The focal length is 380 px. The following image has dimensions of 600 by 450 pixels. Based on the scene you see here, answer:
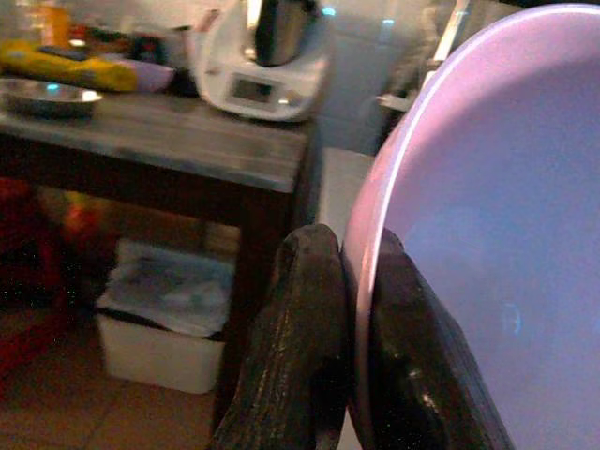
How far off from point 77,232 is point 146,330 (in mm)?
373

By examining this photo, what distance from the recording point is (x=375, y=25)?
952mm

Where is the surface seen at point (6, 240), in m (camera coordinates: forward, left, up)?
(0.802, 0.634, -0.049)

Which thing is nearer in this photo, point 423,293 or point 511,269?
point 423,293

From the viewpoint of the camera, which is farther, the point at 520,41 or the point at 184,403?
the point at 184,403

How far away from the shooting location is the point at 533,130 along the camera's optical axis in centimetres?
11.8

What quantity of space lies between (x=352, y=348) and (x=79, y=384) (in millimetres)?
1077

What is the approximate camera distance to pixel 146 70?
0.888 m

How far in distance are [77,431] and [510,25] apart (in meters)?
1.048

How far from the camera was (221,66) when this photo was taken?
2.708ft

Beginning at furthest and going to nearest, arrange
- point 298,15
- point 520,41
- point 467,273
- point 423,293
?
1. point 298,15
2. point 467,273
3. point 520,41
4. point 423,293

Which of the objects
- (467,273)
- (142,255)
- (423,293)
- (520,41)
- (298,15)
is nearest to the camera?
(423,293)

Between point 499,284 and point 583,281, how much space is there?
0.032 meters

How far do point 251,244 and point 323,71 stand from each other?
19.21 inches

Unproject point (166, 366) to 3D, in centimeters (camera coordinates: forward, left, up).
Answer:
(90.3, 32.7, -35.7)

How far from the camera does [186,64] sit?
3.337ft

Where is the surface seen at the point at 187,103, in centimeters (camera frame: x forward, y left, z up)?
(86.2, 26.3, 26.2)

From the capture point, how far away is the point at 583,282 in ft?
0.442

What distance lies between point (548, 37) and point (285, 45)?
32.04 inches

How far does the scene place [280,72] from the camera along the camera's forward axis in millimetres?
830

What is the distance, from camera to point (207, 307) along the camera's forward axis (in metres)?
0.907

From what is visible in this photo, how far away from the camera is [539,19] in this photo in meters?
0.080
